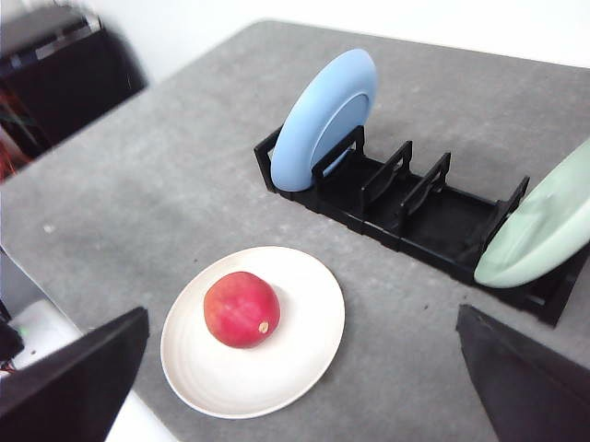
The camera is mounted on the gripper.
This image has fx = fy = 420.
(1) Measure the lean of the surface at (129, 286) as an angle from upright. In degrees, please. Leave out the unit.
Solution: 90
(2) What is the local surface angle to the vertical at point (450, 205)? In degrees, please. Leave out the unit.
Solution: 90
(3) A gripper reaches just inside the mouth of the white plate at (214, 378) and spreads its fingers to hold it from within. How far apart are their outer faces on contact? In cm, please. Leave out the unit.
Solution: 18.9
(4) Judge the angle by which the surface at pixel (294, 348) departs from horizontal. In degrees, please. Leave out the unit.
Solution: 2
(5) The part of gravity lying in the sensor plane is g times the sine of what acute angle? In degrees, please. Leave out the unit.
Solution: 44
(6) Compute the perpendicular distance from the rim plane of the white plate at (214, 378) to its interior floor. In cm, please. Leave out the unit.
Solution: 1.6
